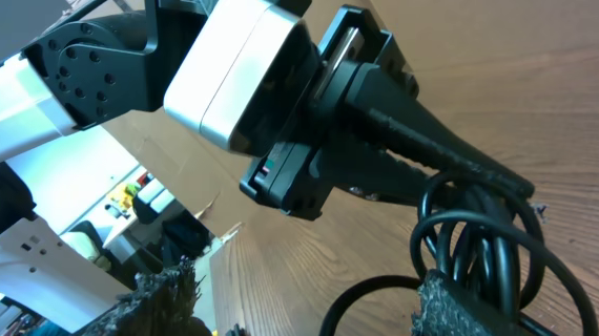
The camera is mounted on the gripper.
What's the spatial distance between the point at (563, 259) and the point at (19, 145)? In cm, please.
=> About 48 cm.
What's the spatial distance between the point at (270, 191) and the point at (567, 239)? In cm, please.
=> About 35 cm.
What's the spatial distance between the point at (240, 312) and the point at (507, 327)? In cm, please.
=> About 65 cm.
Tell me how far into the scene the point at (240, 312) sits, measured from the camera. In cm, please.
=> About 65 cm.
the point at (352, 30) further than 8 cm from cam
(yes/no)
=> Yes.
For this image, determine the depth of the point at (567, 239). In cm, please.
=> About 34 cm.
